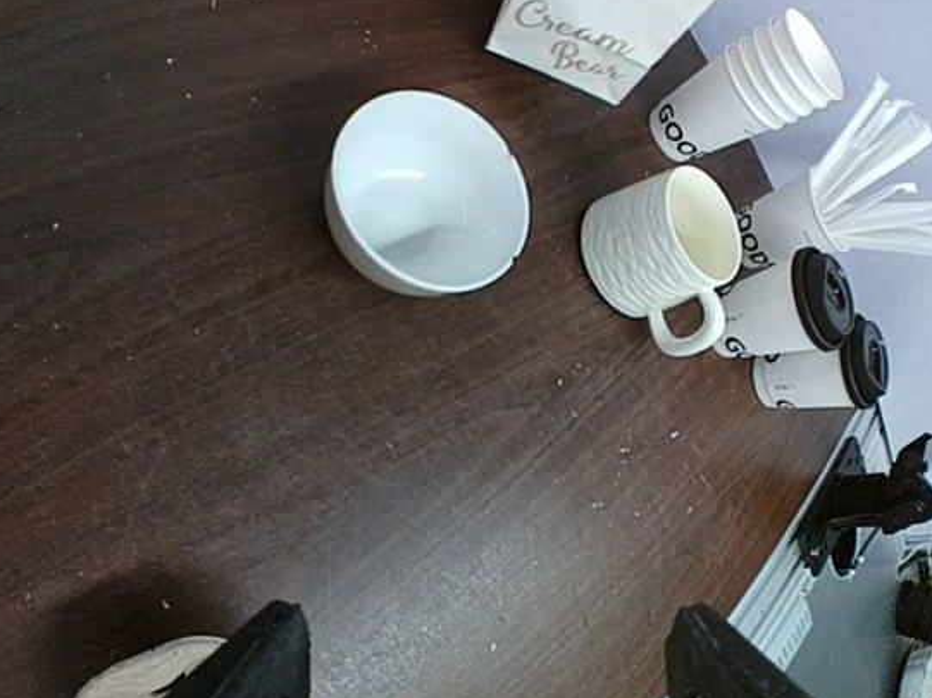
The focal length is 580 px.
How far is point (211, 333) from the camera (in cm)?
27.9
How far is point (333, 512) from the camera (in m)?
0.294
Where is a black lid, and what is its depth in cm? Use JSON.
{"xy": [822, 290], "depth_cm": 40.3}
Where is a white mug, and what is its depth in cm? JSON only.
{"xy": [658, 238], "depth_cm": 37.3}
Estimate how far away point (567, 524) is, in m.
0.375
